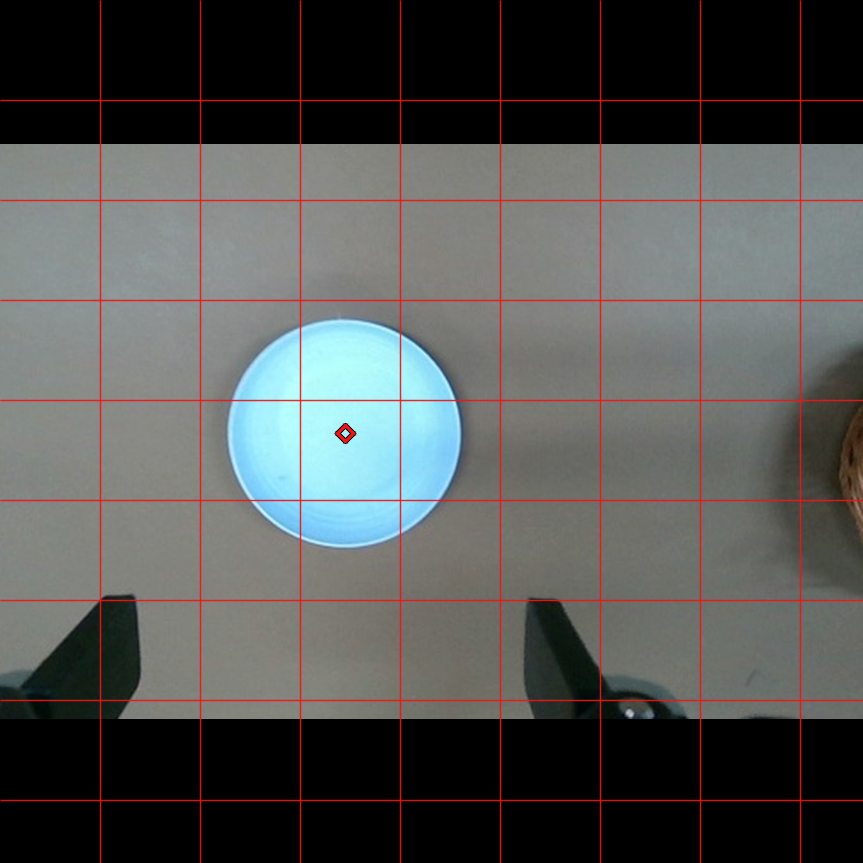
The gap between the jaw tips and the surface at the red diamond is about 42.5 cm.
